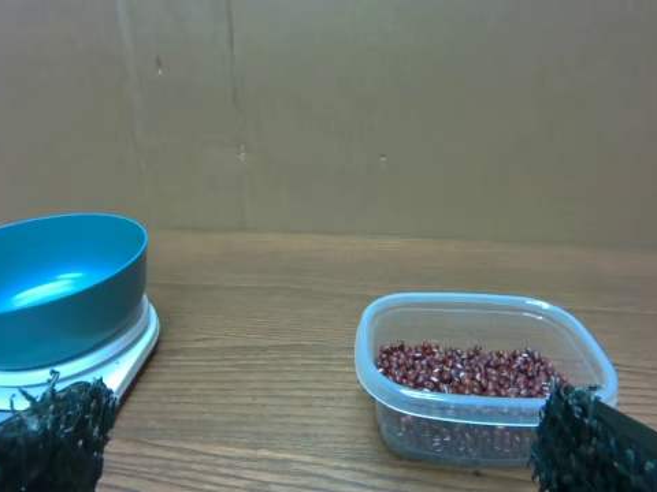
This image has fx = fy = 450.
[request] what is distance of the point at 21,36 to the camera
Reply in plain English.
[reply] From the viewpoint of this photo, the point at 21,36 is 56.9 cm away.
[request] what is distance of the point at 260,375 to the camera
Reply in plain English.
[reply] From the viewpoint of this photo, the point at 260,375 is 37.5 cm away.
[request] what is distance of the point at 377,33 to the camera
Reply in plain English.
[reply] From the viewpoint of this photo, the point at 377,33 is 52.4 cm away.
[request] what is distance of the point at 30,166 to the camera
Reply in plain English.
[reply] From the viewpoint of this photo, the point at 30,166 is 64.6 cm away.
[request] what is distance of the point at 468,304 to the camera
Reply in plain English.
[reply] From the viewpoint of this photo, the point at 468,304 is 34.5 cm away.
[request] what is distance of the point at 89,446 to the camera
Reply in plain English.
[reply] From the viewpoint of this photo, the point at 89,446 is 8.7 cm away.
